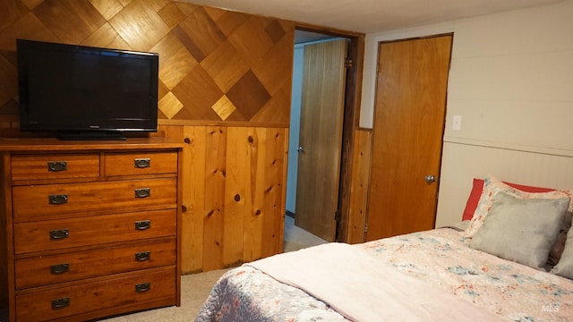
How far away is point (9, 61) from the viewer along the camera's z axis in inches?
100

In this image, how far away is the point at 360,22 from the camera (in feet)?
11.4

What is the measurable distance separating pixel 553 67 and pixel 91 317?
3270 mm

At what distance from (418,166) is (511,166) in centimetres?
79

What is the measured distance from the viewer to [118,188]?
2523 mm

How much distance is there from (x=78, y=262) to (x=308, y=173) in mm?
2711

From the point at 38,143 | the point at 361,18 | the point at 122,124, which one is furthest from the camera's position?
the point at 361,18

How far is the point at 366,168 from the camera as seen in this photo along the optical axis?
13.1 ft

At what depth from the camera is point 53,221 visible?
7.72ft

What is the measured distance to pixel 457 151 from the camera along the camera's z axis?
10.4ft

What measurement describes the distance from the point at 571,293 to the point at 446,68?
1.90 metres

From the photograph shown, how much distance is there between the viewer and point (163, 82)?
303 centimetres

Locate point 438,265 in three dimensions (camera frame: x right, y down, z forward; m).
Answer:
(0.76, 0.52, 2.06)

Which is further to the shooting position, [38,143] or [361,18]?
[361,18]

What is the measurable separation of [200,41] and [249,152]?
0.97 meters

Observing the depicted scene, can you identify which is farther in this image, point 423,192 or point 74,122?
point 423,192

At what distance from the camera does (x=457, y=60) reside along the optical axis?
3.13 m

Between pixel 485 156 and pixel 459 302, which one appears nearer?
pixel 459 302

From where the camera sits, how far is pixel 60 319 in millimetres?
2436

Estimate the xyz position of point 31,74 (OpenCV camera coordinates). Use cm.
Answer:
(-150, -51, 242)

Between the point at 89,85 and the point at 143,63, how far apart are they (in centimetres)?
37

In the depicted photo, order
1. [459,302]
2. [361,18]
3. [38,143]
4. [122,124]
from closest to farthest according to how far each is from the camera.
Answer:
[459,302], [38,143], [122,124], [361,18]

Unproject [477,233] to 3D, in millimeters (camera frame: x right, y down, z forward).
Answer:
(1103, 416, 2367)
